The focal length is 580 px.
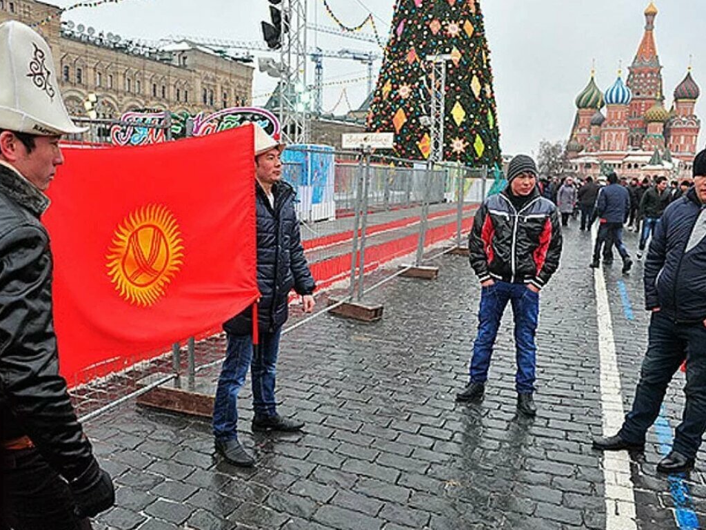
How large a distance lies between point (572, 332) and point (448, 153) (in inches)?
776

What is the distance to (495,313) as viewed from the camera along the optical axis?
5.32 meters

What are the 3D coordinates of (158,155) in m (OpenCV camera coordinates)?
(-1.27, -0.72, 3.81)

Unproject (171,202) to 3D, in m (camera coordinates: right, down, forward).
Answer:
(-1.21, -0.42, 3.88)

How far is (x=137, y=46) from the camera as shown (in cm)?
7315

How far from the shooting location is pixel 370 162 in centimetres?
864

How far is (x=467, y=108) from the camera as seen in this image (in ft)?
86.2

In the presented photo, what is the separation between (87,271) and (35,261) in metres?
1.88

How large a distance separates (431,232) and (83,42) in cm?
6566

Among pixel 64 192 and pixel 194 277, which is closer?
pixel 64 192

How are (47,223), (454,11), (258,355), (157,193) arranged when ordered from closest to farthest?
(47,223) → (157,193) → (258,355) → (454,11)

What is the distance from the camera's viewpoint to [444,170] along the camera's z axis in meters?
13.1

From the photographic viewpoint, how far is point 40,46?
1864 millimetres

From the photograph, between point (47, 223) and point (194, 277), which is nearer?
point (47, 223)

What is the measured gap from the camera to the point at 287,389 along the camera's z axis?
5.49m

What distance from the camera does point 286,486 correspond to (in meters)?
3.81

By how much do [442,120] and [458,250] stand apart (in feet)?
36.2

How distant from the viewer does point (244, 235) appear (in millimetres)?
4123

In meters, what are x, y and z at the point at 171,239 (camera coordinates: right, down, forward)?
(-1.21, -0.17, 3.89)

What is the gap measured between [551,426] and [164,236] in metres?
3.47

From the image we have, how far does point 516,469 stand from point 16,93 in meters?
3.80

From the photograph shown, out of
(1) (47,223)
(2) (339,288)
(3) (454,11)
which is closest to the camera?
(1) (47,223)

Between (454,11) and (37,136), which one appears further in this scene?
(454,11)
